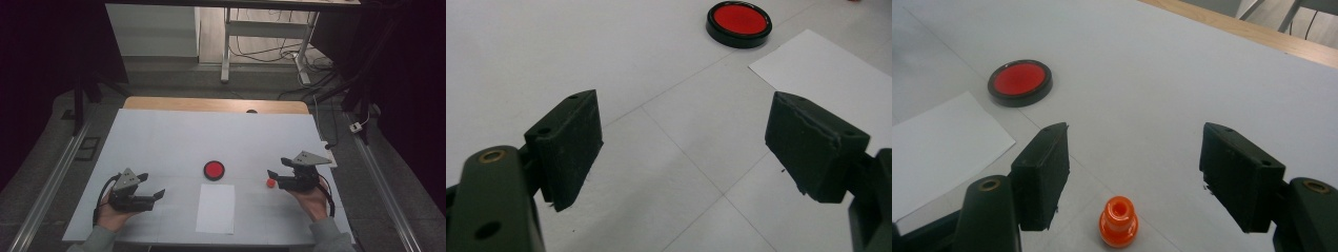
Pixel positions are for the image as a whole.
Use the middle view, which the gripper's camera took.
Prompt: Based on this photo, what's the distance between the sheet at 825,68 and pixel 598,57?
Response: About 22.2 cm

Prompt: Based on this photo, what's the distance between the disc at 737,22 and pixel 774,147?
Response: About 18.4 cm

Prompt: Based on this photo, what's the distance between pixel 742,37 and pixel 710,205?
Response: About 16.6 cm

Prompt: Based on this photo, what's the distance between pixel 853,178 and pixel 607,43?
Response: About 22.0 cm

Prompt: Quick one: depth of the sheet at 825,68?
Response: About 22.4 cm

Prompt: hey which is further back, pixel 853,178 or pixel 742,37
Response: Pixel 742,37

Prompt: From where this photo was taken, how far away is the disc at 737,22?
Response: About 23.9 cm

